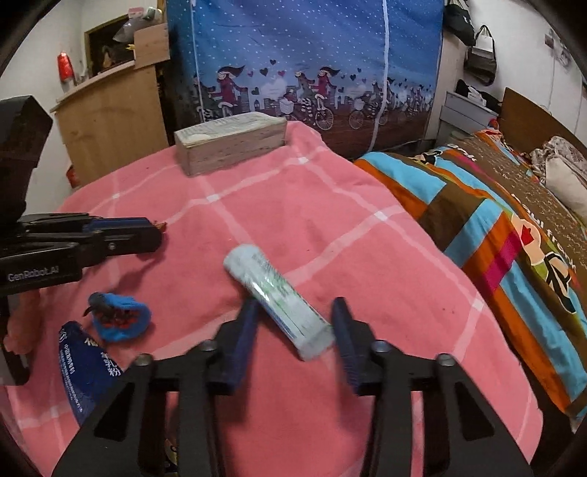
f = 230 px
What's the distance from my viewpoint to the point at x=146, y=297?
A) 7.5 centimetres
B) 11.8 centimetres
B)

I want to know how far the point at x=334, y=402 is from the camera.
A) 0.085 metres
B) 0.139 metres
A)

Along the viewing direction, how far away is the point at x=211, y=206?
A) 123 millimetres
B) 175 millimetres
B)

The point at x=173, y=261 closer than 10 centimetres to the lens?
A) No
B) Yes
A)

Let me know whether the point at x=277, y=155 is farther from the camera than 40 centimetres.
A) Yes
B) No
B)

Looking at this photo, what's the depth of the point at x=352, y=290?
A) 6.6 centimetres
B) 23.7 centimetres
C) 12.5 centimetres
C)

